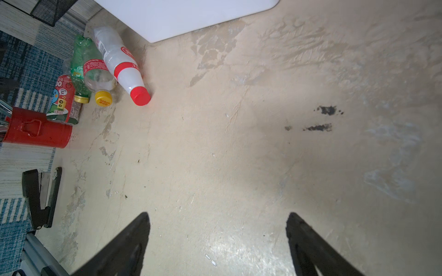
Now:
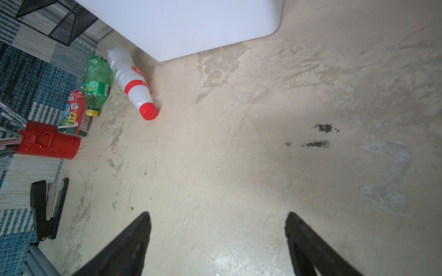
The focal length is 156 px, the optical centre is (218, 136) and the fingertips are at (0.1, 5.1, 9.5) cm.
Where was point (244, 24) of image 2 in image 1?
out of view
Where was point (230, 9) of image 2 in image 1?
out of view
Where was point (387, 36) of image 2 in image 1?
[401, 6]
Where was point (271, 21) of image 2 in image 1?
out of view
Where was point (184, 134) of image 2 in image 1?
[178, 120]
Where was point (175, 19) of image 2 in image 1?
out of view
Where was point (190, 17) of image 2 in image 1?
out of view
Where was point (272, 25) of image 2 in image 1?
out of view
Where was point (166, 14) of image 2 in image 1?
out of view
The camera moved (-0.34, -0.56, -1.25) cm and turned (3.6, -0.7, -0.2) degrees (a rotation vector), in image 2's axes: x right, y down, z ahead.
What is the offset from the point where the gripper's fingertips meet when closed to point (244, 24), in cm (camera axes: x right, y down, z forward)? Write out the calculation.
Match in image 1: out of view, so can't triangulate
Depth ≈ 21.2 cm
Right of the camera ≈ 3.6 cm
Down from the camera ≈ -14.4 cm
From the fingertips = (right, down, depth) - fingertips = (3.6, -14.4, 21.2) - (0.1, 5.1, 9.5) = (3.5, -19.5, 11.7) cm
Between the fingers? no
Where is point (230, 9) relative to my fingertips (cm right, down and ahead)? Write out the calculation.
Match in image 1: out of view, so can't triangulate
Depth ≈ 19.5 cm
Right of the camera ≈ 1.5 cm
Down from the camera ≈ -15.0 cm
From the fingertips = (right, down, depth) - fingertips = (1.5, -15.0, 19.5) - (0.1, 5.1, 9.5) = (1.4, -20.1, 10.0) cm
Between the fingers? no
